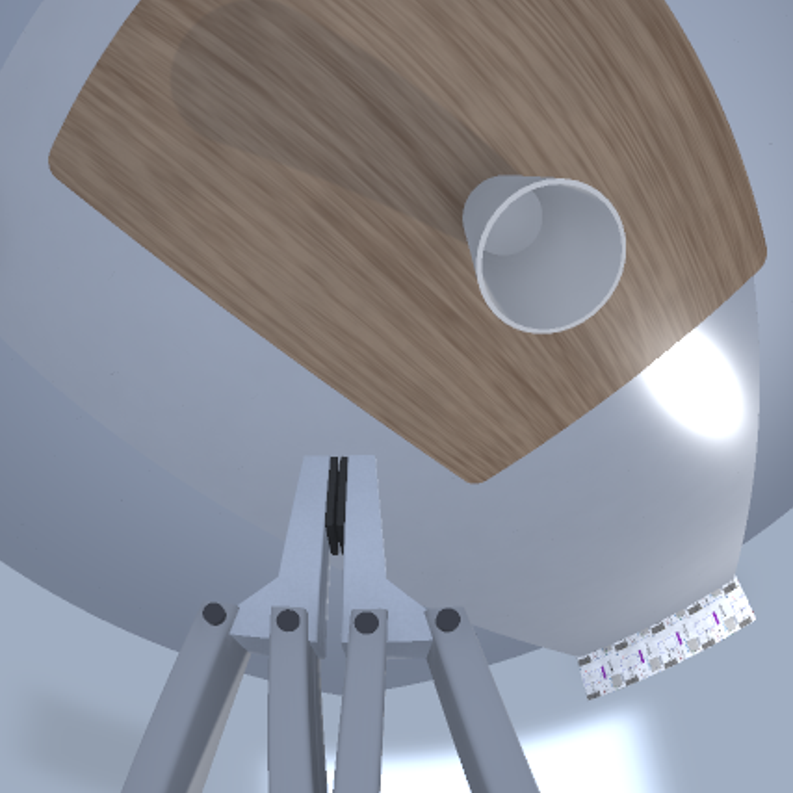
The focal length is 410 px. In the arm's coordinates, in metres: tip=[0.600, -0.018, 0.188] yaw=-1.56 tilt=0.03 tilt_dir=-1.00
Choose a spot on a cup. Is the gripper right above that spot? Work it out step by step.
Cup: pixel (543, 249)
Where the gripper would land: (353, 237)
Gap right in the picture ≈ 0.136 m
Gap up in the picture ≈ 0.000 m
Picture right, in the arm's axes = (cos(yaw), sin(yaw)) = (cos(-1.56), sin(-1.56)) = (0.011, -1.000)
Picture up, in the arm's axes = (-sin(yaw), cos(yaw)) = (1.000, 0.011)
Move = gap right · picture right + gap up · picture up = 0.136 · (0.011, -1.000) + 0.000 · (1.000, 0.011) = (0.001, -0.136) m
Goal = tip + move = (0.600, -0.018) + (0.001, -0.136) = (0.601, -0.154) m
Distance to move = √(0.001² + (-0.136)²) = 0.136 m
Lined up (within 0.02 m)? 0.136 ≥ 0.02, so no
